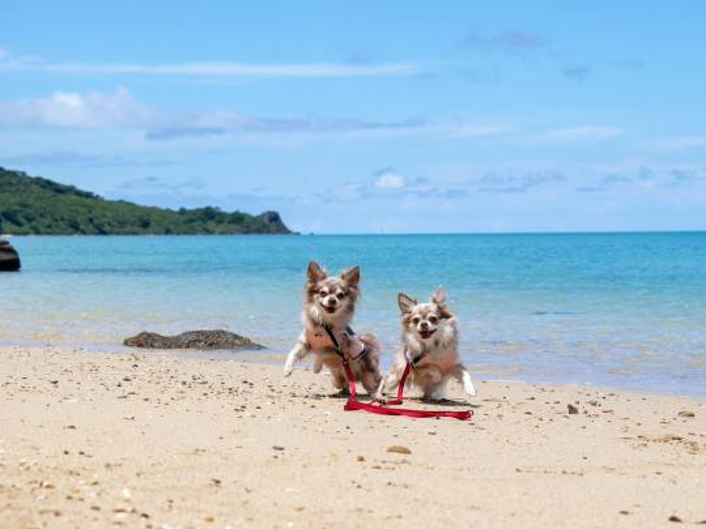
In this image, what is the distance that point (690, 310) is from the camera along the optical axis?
24.3 m

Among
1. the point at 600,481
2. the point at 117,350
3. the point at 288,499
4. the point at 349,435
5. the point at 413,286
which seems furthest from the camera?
the point at 413,286

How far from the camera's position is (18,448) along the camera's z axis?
22.1 ft

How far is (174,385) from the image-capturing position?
447 inches

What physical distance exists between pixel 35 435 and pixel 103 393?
9.38ft

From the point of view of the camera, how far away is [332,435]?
828cm

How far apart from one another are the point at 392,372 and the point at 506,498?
4775mm

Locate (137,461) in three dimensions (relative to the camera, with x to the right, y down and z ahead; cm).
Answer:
(-136, 125, 662)

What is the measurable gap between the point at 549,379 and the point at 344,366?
3833mm

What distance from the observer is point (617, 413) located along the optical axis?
10.6 meters

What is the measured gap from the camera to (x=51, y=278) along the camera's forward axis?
40.6 metres

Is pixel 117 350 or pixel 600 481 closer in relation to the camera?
pixel 600 481

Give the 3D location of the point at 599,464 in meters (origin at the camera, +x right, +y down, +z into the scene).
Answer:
(1.82, 1.47, 7.58)

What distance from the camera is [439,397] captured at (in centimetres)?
1110

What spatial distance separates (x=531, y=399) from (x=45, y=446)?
617 centimetres

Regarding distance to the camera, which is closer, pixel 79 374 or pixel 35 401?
pixel 35 401

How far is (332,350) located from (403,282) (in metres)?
29.8

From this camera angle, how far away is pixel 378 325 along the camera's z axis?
20.1 meters

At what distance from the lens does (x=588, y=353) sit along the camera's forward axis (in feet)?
54.2

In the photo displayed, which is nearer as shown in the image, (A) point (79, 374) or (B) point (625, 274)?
(A) point (79, 374)

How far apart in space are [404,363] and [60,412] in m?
3.76

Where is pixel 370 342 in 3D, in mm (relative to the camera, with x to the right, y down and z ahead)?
(200, 886, 11732)

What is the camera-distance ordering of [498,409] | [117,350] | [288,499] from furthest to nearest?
[117,350] → [498,409] → [288,499]
